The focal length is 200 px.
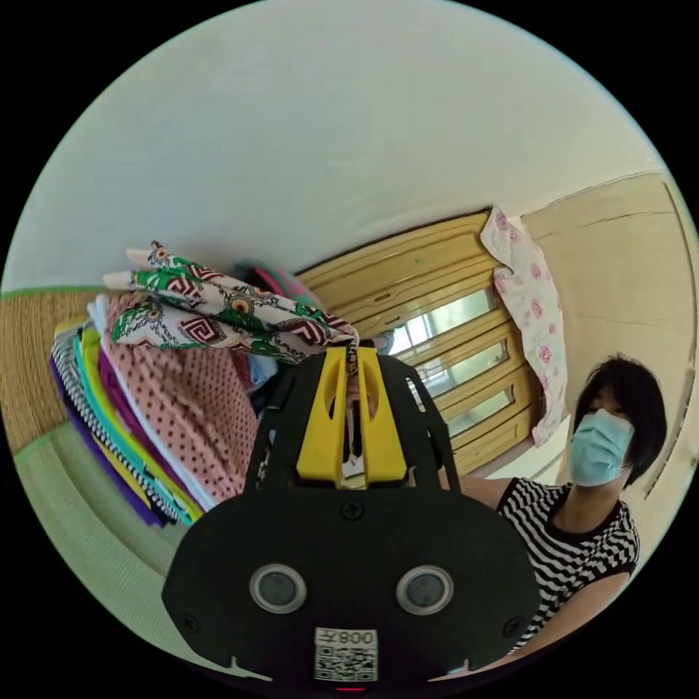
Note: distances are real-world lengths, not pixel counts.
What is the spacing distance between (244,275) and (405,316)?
876 millimetres

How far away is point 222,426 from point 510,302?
149.7 cm

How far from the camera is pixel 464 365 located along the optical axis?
1241 millimetres

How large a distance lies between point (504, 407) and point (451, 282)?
102.6 cm

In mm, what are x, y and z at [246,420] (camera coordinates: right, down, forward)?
(-256, 157, 445)

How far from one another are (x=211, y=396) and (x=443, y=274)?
1.211 m

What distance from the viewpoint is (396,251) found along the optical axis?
105.3 centimetres

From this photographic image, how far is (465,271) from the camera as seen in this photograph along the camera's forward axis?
3.425 ft

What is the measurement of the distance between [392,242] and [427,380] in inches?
34.34

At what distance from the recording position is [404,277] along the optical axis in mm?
1094

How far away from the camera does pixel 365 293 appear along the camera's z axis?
1135 millimetres

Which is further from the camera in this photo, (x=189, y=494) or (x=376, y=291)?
(x=376, y=291)

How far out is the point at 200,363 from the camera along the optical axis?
1.118 feet

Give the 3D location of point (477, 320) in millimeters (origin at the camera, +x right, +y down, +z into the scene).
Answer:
(797, -222, 1154)

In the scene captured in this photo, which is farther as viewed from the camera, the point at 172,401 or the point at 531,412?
the point at 531,412

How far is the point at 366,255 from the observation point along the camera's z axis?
1.074 m

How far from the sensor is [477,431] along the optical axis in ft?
4.345

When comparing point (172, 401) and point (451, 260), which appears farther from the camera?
point (451, 260)

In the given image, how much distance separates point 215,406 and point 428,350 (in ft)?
3.814

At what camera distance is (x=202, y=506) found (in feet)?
0.806

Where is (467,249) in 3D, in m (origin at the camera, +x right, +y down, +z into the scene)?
(0.687, -0.629, 1.008)
